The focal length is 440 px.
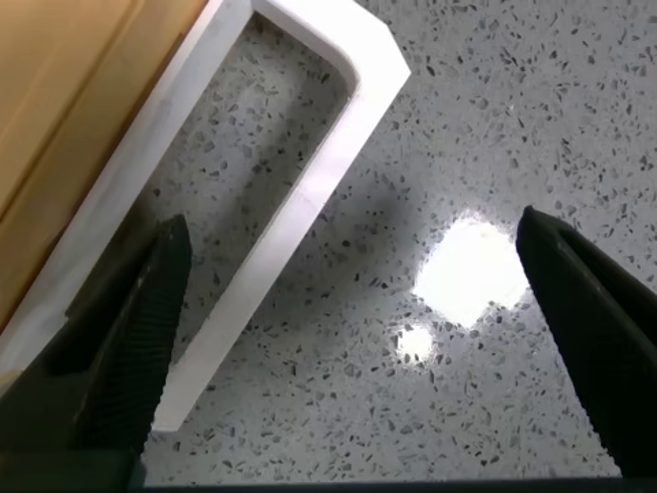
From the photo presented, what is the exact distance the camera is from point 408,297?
182mm

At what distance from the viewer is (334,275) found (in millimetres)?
178

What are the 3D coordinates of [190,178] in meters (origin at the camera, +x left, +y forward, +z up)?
(0.053, 0.169, 0.026)

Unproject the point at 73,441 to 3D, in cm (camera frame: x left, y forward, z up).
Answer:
(3.7, 6.3, -2.8)

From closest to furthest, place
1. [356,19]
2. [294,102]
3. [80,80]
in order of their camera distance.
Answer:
[80,80] < [356,19] < [294,102]

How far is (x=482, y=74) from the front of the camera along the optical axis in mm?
175

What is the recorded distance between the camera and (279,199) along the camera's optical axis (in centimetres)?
17.3

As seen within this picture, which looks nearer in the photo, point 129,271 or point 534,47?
point 129,271

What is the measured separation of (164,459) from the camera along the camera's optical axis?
18.0 cm

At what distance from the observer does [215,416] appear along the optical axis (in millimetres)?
180

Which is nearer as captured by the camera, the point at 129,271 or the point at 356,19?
the point at 129,271

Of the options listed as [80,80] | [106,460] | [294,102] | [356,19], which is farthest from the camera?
[294,102]

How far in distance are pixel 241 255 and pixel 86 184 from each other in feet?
0.220

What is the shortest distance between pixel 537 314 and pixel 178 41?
168 mm

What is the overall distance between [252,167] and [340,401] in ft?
0.334

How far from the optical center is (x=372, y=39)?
129 millimetres

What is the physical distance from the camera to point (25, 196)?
3.72 inches

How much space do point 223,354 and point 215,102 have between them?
0.310ft

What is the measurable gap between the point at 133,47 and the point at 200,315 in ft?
0.345

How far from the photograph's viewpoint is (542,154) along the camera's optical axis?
18.0cm

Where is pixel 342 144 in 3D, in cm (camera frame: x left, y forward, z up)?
(-0.4, 13.3, 3.1)

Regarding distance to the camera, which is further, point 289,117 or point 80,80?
point 289,117

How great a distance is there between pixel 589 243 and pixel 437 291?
0.273 feet
